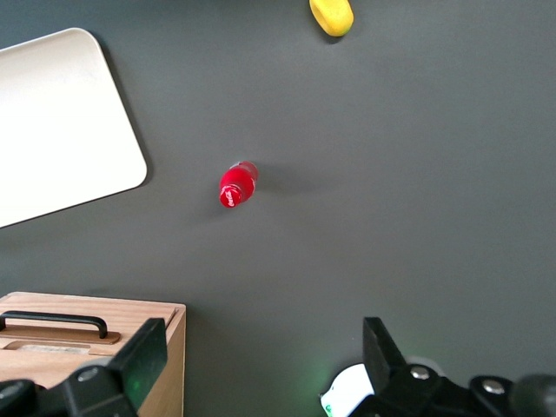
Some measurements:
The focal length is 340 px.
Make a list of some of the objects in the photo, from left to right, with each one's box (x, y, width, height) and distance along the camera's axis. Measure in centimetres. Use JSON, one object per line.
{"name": "white tray", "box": [0, 29, 147, 198], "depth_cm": 56.7}
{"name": "wooden box", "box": [0, 292, 186, 125], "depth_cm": 46.5}
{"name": "red bottle", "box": [220, 161, 38, 47], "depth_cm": 47.1}

